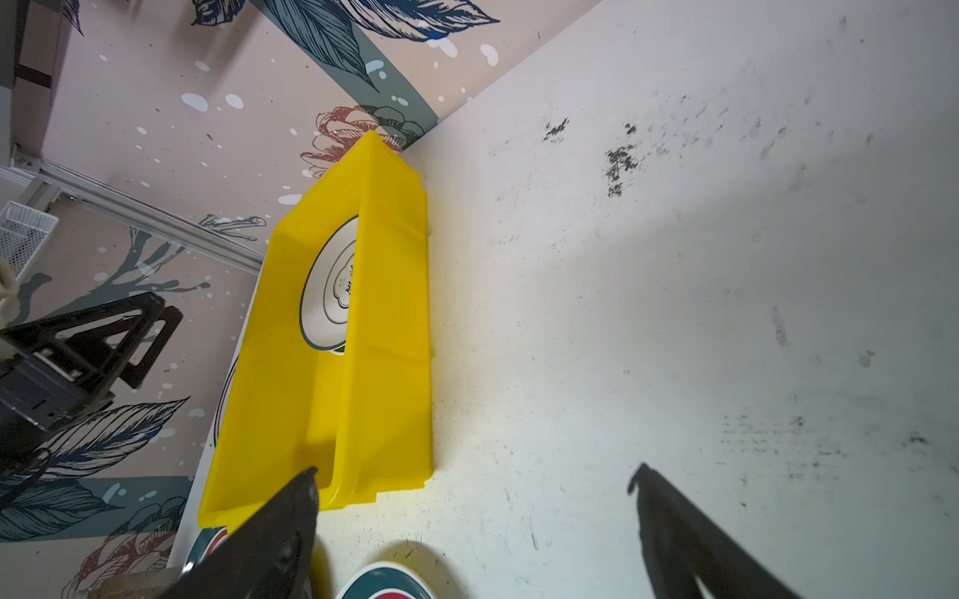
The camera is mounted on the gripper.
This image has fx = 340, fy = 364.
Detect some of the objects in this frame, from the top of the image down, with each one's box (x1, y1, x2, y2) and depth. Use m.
- yellow plastic bin: [198, 132, 433, 531]; 0.241 m
- white plate: [300, 217, 358, 353]; 0.457 m

